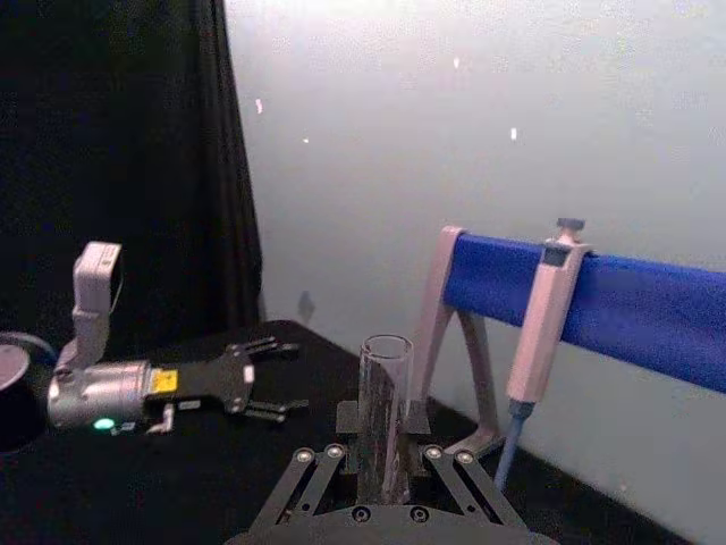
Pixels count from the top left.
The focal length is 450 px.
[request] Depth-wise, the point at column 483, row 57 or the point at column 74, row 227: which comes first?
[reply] The closer one is the point at column 483, row 57.
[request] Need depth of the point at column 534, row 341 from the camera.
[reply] The depth is 316 mm.
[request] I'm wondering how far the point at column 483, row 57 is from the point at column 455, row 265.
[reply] Close to 240 mm.
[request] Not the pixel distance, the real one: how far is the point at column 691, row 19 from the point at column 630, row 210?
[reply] Close to 148 mm.
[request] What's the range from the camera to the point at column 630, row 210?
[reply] It's roughly 394 mm from the lens.
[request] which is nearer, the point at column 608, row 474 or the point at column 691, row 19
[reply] The point at column 691, row 19, it seems.
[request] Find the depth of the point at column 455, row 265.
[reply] Its depth is about 421 mm.
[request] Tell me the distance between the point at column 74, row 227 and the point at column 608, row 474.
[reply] About 969 mm, straight-line.
